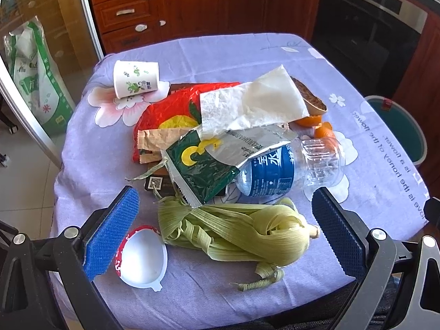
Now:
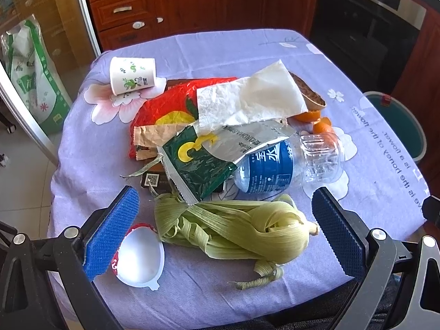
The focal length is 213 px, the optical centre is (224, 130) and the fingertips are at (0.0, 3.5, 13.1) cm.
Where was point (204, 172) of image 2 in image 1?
[208, 176]
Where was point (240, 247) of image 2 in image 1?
[242, 249]
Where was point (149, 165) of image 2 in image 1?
[154, 169]
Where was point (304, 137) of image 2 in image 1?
[305, 142]
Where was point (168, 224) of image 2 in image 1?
[172, 226]
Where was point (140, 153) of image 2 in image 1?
[144, 156]
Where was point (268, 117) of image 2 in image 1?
[270, 121]
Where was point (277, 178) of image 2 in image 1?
[278, 182]
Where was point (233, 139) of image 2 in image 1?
[236, 144]
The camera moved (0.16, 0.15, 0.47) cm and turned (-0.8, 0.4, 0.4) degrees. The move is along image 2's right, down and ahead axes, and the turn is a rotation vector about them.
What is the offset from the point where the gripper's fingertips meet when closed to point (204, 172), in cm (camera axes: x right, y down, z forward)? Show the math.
Match in image 1: (208, 176)
Lens distortion: small
Corrected for the turn = (208, 176) rotated by (0.8, -0.4, -0.4) degrees = (207, 173)
Parallax in x = 207 - 204 = 3 px, too small to triangulate
Depth by eye ~ 19.3 cm
Right of the camera = (x - centre x) * depth / focal length = (204 - 224) * 19.3 / 213 = -1.8 cm
Down from the camera = (y - centre y) * depth / focal length = (172 - 130) * 19.3 / 213 = 3.8 cm
From the fingertips = (right, down, depth) - fingertips = (-1.8, 3.8, 19.3) - (0.0, 3.5, 13.1) = (-1.8, 0.3, 6.2) cm
Would closing now pinch that exact spot? no
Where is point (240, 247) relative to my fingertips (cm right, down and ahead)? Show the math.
Match in image 1: (242, 249)
Lens distortion: too large to triangulate
Depth by eye ~ 19.3 cm
Right of the camera ~ 1.7 cm
Down from the camera ~ 12.0 cm
From the fingertips = (right, down, depth) - fingertips = (1.7, 12.0, 19.3) - (0.0, 3.5, 13.1) = (1.7, 8.5, 6.2) cm
Would closing now pinch that exact spot? no
